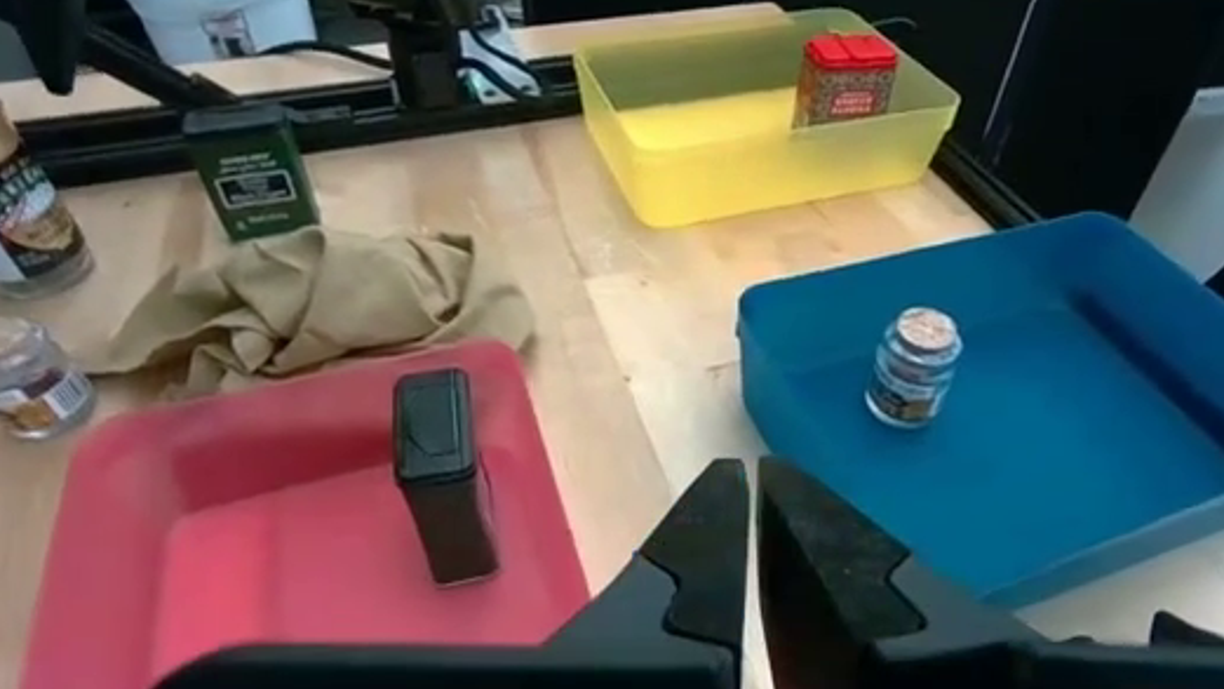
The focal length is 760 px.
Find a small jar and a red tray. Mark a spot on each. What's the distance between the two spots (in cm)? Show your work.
Small jar: pixel (908, 386), depth: about 39.3 cm
Red tray: pixel (238, 539), depth: about 35.3 cm
Gap across the image: about 33.3 cm
Depth gap = 39.3 - 35.3 = 4.0 cm
Distance = sqrt(gap across the image^2 + depth gap^2) = sqrt(33.3^2 + 4.0^2) = 33.5 cm
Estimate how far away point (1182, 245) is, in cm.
188.4
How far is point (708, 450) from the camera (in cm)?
40.2
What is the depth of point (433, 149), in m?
0.599
